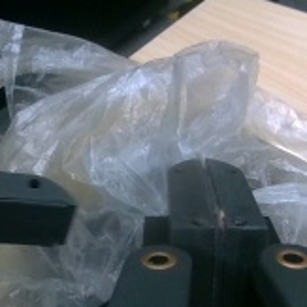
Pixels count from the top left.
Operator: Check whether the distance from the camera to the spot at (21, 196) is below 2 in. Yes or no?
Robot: no
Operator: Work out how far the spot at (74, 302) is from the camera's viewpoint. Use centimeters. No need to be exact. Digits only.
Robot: 12
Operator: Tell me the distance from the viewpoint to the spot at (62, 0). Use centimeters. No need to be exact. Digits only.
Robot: 123
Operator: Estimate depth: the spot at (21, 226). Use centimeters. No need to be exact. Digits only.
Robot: 9
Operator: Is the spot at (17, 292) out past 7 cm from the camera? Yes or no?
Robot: yes
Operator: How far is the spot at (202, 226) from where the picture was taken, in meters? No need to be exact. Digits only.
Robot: 0.08
